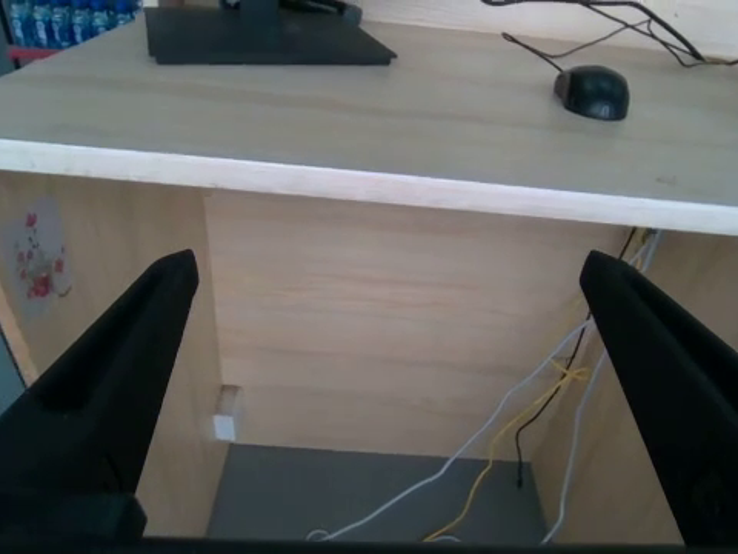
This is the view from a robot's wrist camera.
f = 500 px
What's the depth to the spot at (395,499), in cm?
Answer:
107.2 centimetres
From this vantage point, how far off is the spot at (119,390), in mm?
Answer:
83 millimetres
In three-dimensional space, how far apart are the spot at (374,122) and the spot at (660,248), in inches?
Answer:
24.4 inches
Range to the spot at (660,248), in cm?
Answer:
76.9 centimetres
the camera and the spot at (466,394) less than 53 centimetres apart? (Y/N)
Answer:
N
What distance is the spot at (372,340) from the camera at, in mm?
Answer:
946 millimetres
